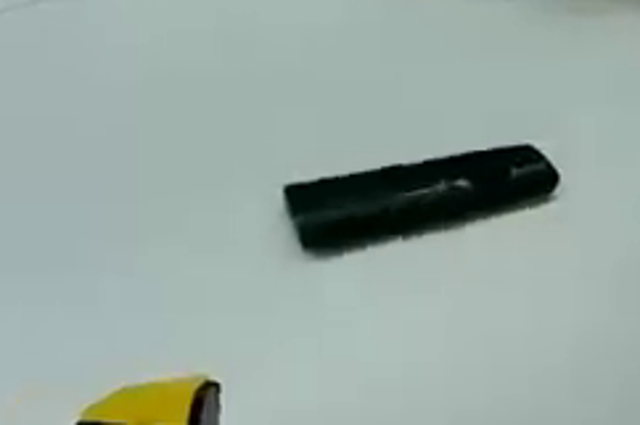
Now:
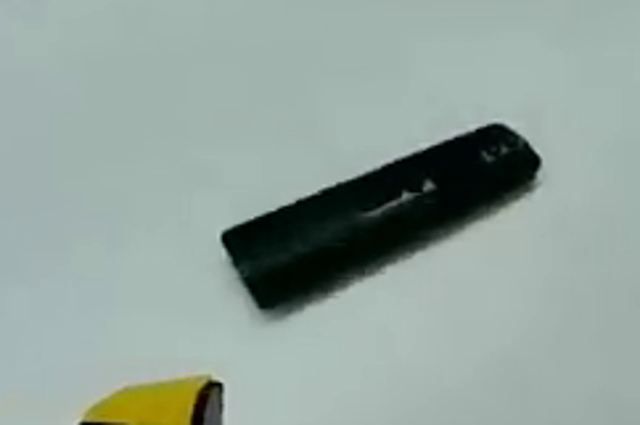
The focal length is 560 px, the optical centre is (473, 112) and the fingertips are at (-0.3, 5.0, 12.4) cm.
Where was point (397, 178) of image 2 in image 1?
[436, 171]
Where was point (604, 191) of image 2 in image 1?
[618, 214]
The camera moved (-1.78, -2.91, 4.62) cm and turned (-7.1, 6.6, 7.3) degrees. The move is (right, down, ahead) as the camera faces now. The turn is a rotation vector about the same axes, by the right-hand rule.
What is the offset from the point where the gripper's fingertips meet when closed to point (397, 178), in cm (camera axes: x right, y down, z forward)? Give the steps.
Match in image 1: (436, 171)
Lens distortion: small
Without the rotation = (436, 171) rotated by (7.1, -6.6, -7.3) degrees = (374, 110)
Shift in y = 110 − 178 = -68 px
Pixels from centre = 110 − 112 = -2 px
Depth = (focal length × move down − pixels from centre × move ahead) / shift = (560 × (-2.91) − (-2) × 4.62) / (-68) = (-1629.6 − (-9.24)) / (-68) = -1620.36 / (-68) = 23.8 cm
Right of the camera = (x − centre x) × depth / focal length = (397 − 473) × 23.8 / 560 = -3.2 cm
Down from the camera = (y − centre y) × depth / focal length = (178 − 112) × 23.8 / 560 = 2.8 cm
Offset = (right, down, depth) − fingertips = (-3.2, 2.8, 23.8) − (-0.3, 5.0, 12.4) = (-2.9, -2.2, 11.4) cm
Between the fingers? no
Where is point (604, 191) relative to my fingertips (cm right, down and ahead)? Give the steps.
Match in image 1: (618, 214)
Lens distortion: small
Without the rotation = (618, 214) rotated by (7.1, -6.6, -7.3) degrees = (557, 128)
Shift in y = 128 − 191 = -63 px
Pixels from centre = 128 − 112 = 16 px
Depth = (focal length × move down − pixels from centre × move ahead) / shift = (560 × (-2.91) − 16 × 4.62) / (-63) = (-1629.6 − 73.92) / (-63) = -1703.52 / (-63) = 27.0 cm
Right of the camera ≈ 6.5 cm
Down from the camera ≈ 3.9 cm
Offset = (right, down, depth) − fingertips = (6.5, 3.9, 27.0) − (-0.3, 5.0, 12.4) = (6.8, -1.1, 14.6) cm
Between the fingers? no
